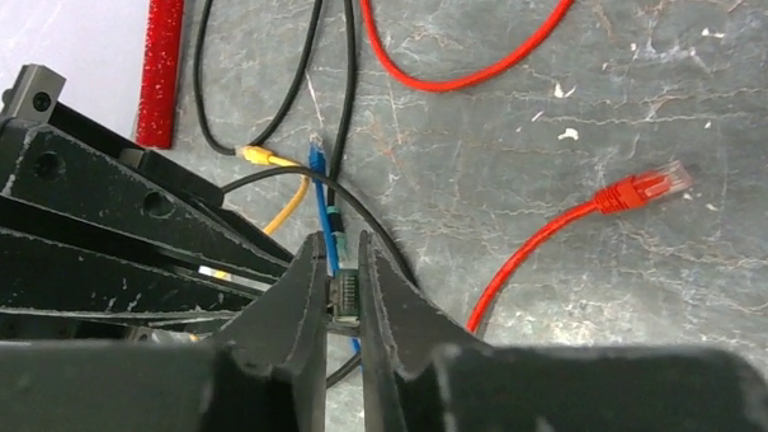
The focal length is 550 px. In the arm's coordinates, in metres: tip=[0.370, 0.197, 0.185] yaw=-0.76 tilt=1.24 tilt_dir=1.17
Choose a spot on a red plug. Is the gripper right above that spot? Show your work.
Red plug: pixel (664, 181)
Where the gripper would land: (607, 263)
Offset right in the image ~ 0.035 m
Offset up in the image ~ 0.034 m
Image right, in the arm's axes = (cos(yaw), sin(yaw)) = (cos(-0.76), sin(-0.76)) = (0.725, -0.689)
Image up, in the arm's axes = (-sin(yaw), cos(yaw)) = (0.689, 0.725)
Move = offset right * image right + offset up * image up = 0.035 * (0.725, -0.689) + 0.034 * (0.689, 0.725) = (0.049, 0.001) m
New position = tip + move = (0.370, 0.197) + (0.049, 0.001) = (0.419, 0.198) m
Distance to move = sqrt(0.049**2 + 0.001**2) = 0.049 m
Lined up (within 0.02 m)? 0.049 >= 0.02, so no
